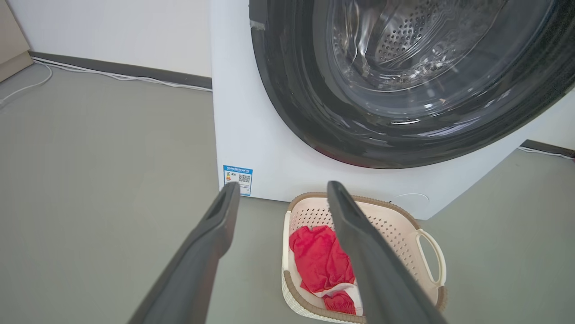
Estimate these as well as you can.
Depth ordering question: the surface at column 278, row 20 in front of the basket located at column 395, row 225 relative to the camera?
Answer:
Yes.
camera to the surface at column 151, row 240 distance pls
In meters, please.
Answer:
Roughly 0.497 m.
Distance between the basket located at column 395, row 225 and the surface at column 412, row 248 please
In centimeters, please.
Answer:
My estimate is 5.9 cm.
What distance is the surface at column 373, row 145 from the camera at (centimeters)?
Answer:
Estimated at 43.0 cm.
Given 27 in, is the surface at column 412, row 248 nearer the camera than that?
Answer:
Yes.
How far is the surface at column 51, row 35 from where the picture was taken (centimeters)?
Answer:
I'd estimate 85.6 cm.
